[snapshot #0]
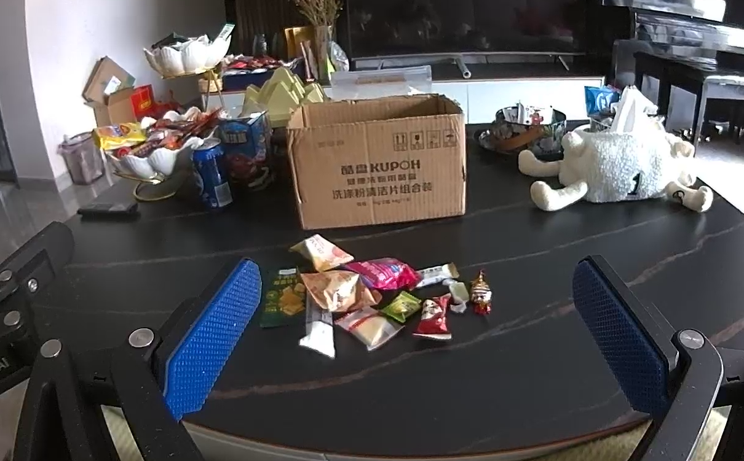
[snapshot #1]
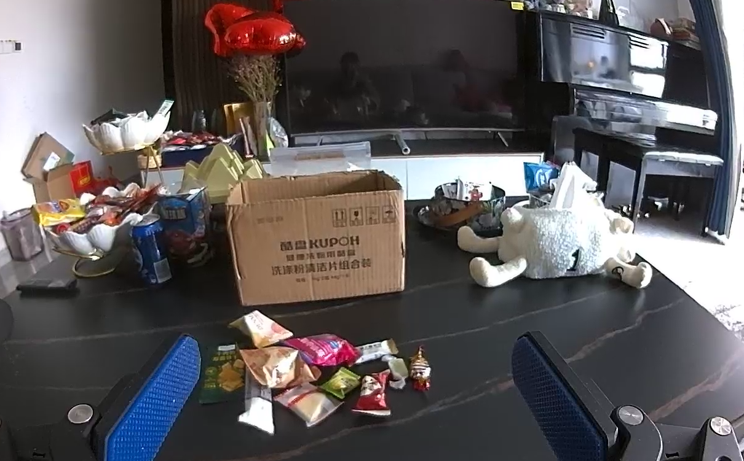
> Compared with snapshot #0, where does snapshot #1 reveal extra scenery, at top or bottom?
Top.
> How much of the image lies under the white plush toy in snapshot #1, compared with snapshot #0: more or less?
Less.
